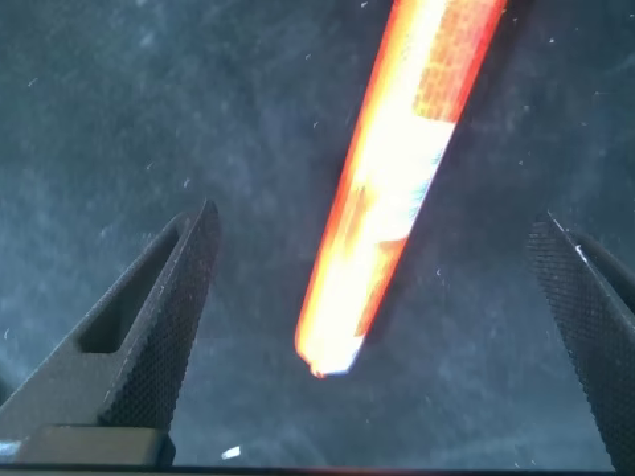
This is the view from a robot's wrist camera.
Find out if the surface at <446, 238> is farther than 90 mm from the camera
yes
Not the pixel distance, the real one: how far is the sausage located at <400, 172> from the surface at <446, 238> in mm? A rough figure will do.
47 mm
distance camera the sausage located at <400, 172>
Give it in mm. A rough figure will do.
129 mm
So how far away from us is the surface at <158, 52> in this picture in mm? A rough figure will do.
144 mm
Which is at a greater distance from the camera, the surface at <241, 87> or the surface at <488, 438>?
the surface at <488, 438>
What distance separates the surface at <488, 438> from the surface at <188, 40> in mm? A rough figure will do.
228 mm
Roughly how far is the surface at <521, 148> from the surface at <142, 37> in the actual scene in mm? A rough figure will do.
130 mm
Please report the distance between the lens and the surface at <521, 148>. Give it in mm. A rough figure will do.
141 mm
